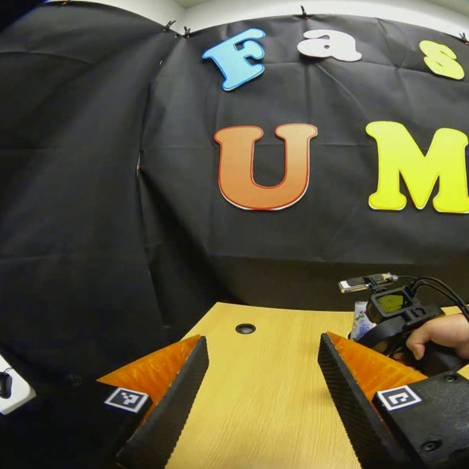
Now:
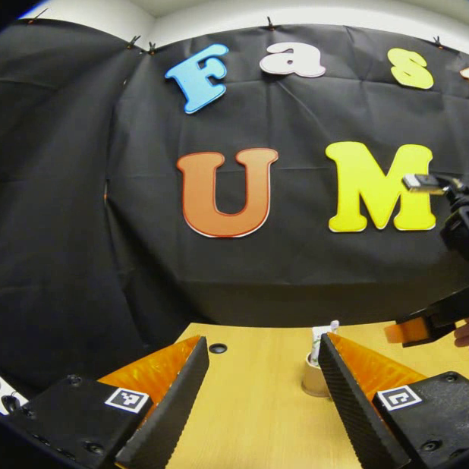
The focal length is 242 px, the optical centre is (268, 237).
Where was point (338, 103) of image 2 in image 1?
[375, 86]
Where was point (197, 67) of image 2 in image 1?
[235, 49]
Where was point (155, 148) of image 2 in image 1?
[192, 121]
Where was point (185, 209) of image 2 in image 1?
[221, 181]
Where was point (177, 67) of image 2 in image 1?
[215, 48]
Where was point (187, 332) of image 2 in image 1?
[210, 312]
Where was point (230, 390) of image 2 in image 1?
[257, 370]
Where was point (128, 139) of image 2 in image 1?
[164, 113]
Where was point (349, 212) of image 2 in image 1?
[389, 189]
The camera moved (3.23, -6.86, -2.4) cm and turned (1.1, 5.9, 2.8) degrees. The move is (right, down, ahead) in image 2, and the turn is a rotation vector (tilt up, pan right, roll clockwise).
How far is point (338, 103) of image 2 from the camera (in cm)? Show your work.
Match in image 1: (375, 86)
Lens distortion: too large to triangulate
Depth by eye ≈ 63.7 cm
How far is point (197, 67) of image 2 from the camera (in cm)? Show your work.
Match in image 1: (235, 49)
Lens distortion: too large to triangulate
Depth by eye ≈ 66.6 cm
